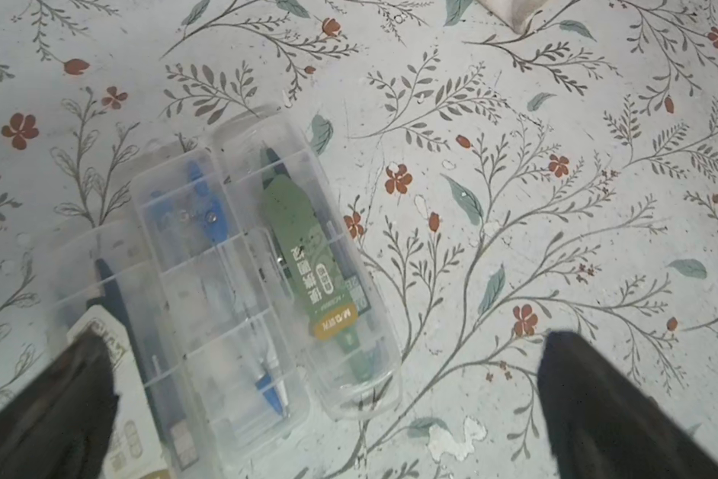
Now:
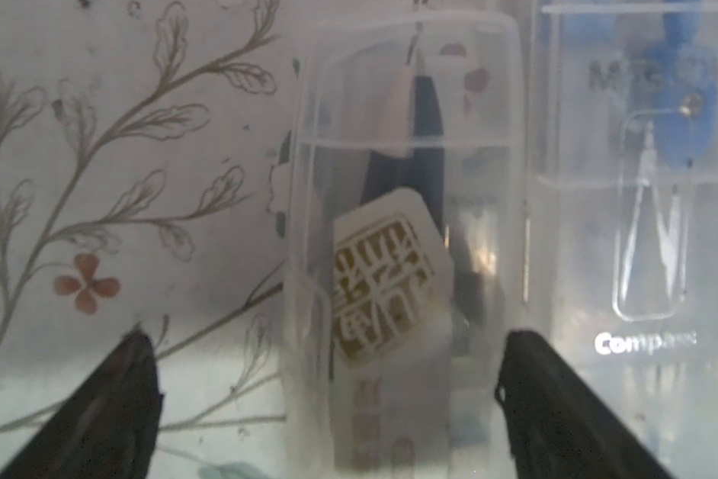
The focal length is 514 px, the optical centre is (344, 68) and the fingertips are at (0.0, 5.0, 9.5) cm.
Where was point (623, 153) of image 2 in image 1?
[192, 247]
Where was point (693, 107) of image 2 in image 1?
[215, 216]
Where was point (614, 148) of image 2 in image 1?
[188, 246]
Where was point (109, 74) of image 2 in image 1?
out of view
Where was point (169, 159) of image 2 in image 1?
out of view
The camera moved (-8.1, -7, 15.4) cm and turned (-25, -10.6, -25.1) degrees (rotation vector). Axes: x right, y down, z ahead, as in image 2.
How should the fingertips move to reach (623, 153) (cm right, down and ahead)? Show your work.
In image 1: (192, 247)
Lens distortion: small
With the camera's turn undone = (192, 247) rotated by (25, 10.6, 25.1) degrees = (283, -36)
Parallax in x = 283 - 623 = -340 px
Pixels from centre = 283 - 344 = -61 px
Depth = (focal length * move right - pixels from centre * move ahead) / parallax = (514 * (-8.1) - (-61) * 15.4) / (-340) = (-4163.4 - (-939.4)) / (-340) = -3224 / (-340) = 9.5 cm
Right of the camera = (x - centre x) * depth / focal length = (623 - 344) * 9.5 / 514 = 5.2 cm
Down from the camera = (y - centre y) * depth / focal length = (153 - 68) * 9.5 / 514 = 1.6 cm
Offset = (right, down, depth) - fingertips = (5.2, 1.6, 9.5) - (0.0, 5.0, 9.5) = (5.2, -3.4, 0.0) cm
Between the fingers? no
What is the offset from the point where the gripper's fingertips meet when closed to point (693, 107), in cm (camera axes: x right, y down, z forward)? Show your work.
In image 1: (215, 216)
Lens distortion: small
With the camera's turn undone = (215, 216) rotated by (25, 10.6, 25.1) degrees = (312, -53)
Parallax in x = 312 - 693 = -381 px
Pixels from centre = 312 - 344 = -32 px
Depth = (focal length * move right - pixels from centre * move ahead) / parallax = (514 * (-8.1) - (-32) * 15.4) / (-381) = (-4163.4 - (-492.8)) / (-381) = -3670.6 / (-381) = 9.6 cm
Right of the camera = (x - centre x) * depth / focal length = (693 - 344) * 9.6 / 514 = 6.5 cm
Down from the camera = (y - centre y) * depth / focal length = (107 - 68) * 9.6 / 514 = 0.7 cm
Offset = (right, down, depth) - fingertips = (6.5, 0.7, 9.6) - (0.0, 5.0, 9.5) = (6.5, -4.3, 0.1) cm
Between the fingers? no
